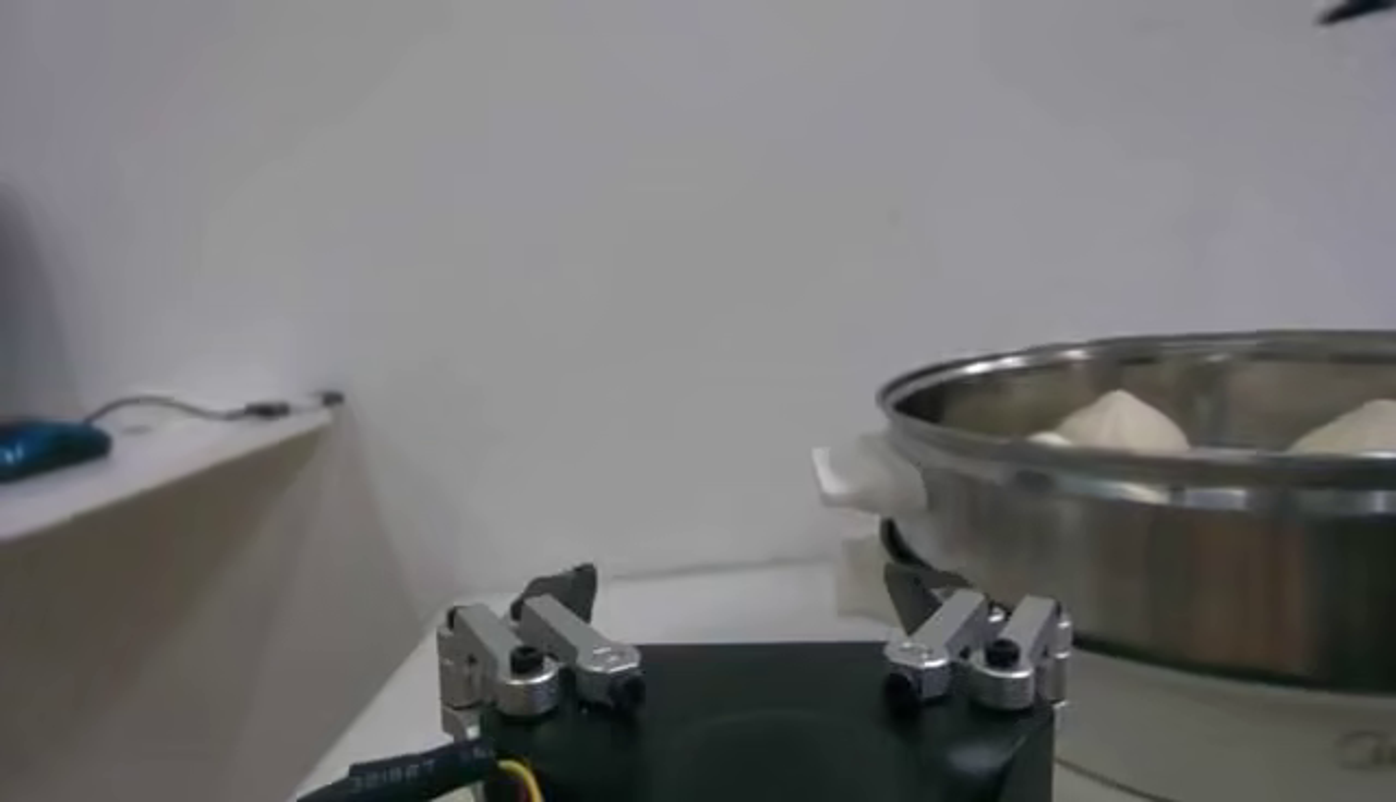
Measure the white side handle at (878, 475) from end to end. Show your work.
Actual size ≈ 4.2 cm
Endpoints: (820, 487), (914, 468)
Apparent size = √((914 - 820)² + (487 - 468)²) = 96 px
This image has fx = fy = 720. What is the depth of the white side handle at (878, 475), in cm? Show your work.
Distance = focal length · actual size / apparent size = 720 · 4.2 / 96 = 31.5 cm
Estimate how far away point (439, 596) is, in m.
0.729
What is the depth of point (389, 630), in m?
0.737
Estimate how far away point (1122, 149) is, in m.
0.632
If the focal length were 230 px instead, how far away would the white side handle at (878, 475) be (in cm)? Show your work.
Distance = focal length · actual size / apparent size = 230 · 4.2 / 96 = 10.1 cm
